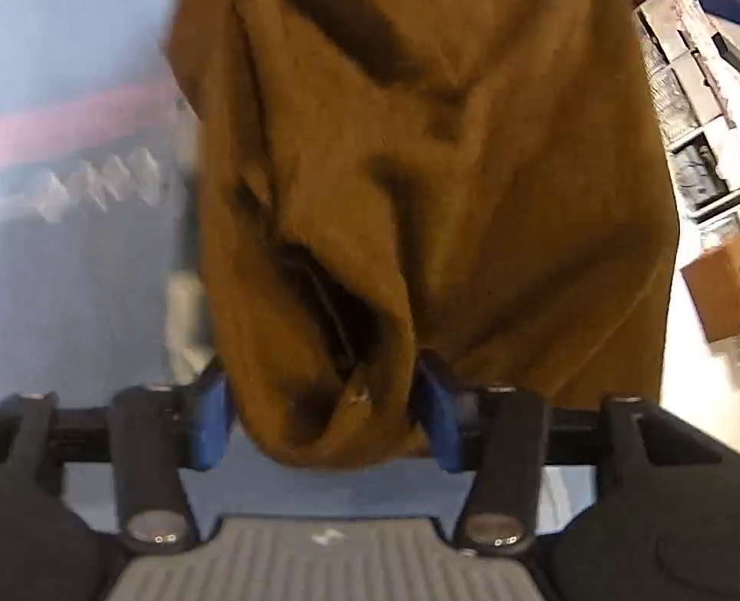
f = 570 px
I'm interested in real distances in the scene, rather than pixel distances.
Q: How far is the point at (284,542) located from the point at (632,437)? Tell me briefly.
A: Approximately 0.057 m.
Q: Depth-wise, which is further back, the point at (179,200) or the point at (284,542)? Tell me briefly.
A: The point at (179,200), I'd say.
Q: Give me the range from the camera to the point at (158,260). Tell me briefly.
A: Somewhere near 0.285 m.
Q: Depth estimate for the point at (340,540), please. Tell me briefly.
A: The depth is 0.064 m.
Q: Please determine how far apart the point at (179,200) and the point at (680,476) are. Tell me briefly.
A: It comes to 0.278 m.
